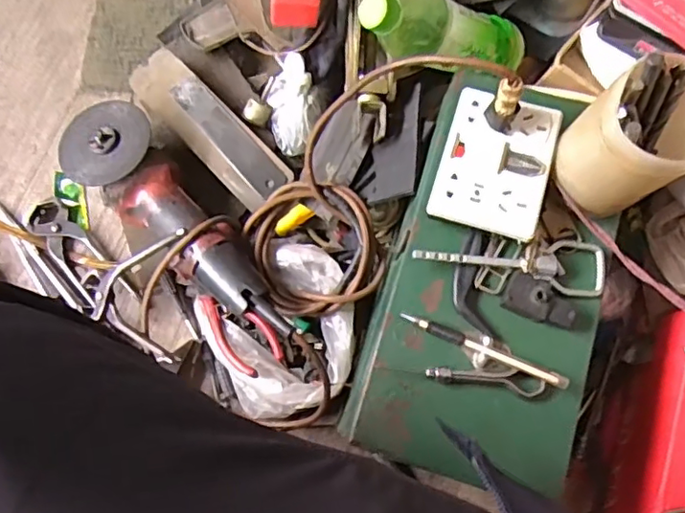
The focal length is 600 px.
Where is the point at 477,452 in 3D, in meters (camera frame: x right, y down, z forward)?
(0.075, 0.109, 0.338)

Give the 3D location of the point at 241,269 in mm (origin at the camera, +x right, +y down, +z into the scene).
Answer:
(-91, 12, 533)

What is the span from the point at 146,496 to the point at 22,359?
0.201 ft

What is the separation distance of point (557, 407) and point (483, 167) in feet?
0.624

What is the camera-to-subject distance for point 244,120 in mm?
610

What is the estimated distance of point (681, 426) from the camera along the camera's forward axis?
0.524 m

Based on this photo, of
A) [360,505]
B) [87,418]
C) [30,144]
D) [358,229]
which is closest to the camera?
[87,418]

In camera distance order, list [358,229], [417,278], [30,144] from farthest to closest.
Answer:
[30,144]
[358,229]
[417,278]

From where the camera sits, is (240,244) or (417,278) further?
(240,244)

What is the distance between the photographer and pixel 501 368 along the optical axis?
465 mm

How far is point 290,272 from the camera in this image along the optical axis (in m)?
0.565

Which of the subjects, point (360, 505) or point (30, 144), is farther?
point (30, 144)

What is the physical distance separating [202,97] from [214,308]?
0.704 ft

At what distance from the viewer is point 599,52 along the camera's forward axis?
0.532m

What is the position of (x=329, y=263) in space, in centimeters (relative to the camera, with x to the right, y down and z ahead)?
(-1.3, 0.7, 56.9)

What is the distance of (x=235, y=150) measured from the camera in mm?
589

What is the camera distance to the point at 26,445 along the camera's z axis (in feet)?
0.579

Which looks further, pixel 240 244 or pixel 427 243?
pixel 240 244

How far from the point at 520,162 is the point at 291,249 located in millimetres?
222

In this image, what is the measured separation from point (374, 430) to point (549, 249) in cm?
19.9

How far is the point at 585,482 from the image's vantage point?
1.952 feet

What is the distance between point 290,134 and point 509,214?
242 millimetres

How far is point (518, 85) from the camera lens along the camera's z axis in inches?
17.47
